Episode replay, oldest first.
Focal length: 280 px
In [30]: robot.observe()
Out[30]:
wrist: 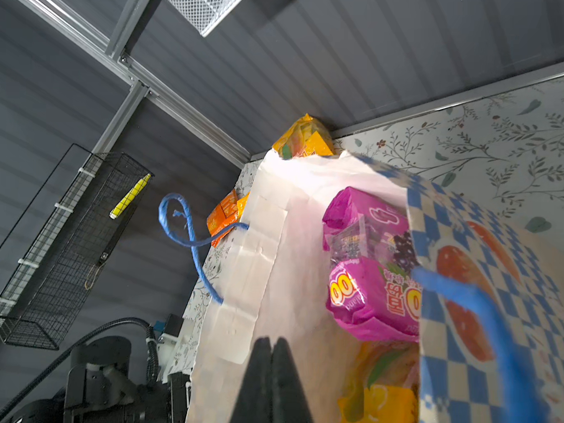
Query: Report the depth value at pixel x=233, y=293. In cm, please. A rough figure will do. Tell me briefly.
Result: Pixel x=233, y=293 has a depth from the camera of 29 cm.
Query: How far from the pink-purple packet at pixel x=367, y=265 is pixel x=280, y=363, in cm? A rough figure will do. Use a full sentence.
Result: The vector from pixel x=280, y=363 to the pink-purple packet at pixel x=367, y=265 has a length of 19 cm.
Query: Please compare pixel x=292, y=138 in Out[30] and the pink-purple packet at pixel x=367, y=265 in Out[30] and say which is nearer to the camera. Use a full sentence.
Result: Between pixel x=292, y=138 in Out[30] and the pink-purple packet at pixel x=367, y=265 in Out[30], the one that comes first in depth is the pink-purple packet at pixel x=367, y=265 in Out[30].
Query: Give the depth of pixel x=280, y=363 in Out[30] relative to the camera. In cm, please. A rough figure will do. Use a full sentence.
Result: Measured from the camera, pixel x=280, y=363 in Out[30] is 8 cm away.
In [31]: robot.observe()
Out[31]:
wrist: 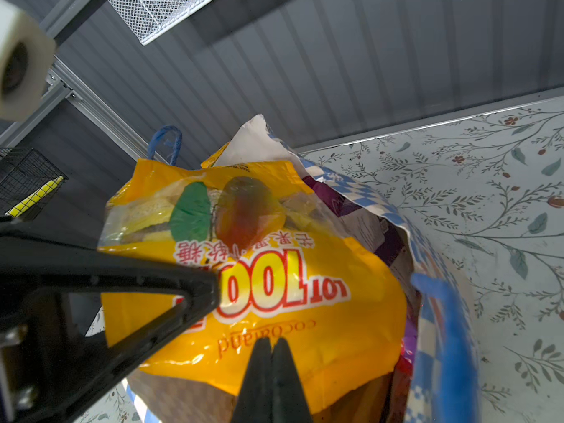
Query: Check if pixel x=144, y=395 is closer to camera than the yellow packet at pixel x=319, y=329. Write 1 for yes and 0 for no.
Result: 0
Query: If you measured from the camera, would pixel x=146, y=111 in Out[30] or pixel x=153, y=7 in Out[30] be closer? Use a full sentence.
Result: Of pixel x=146, y=111 in Out[30] and pixel x=153, y=7 in Out[30], the lower depth value goes to pixel x=153, y=7 in Out[30].
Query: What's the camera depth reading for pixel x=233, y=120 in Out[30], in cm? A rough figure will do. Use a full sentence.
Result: The photo places pixel x=233, y=120 in Out[30] at a depth of 81 cm.
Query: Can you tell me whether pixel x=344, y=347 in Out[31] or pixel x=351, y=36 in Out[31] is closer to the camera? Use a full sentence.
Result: Out of pixel x=344, y=347 in Out[31] and pixel x=351, y=36 in Out[31], closest to the camera is pixel x=344, y=347 in Out[31].
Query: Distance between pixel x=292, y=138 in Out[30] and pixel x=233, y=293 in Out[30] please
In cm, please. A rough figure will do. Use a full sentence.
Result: The distance of pixel x=292, y=138 in Out[30] from pixel x=233, y=293 in Out[30] is about 45 cm.
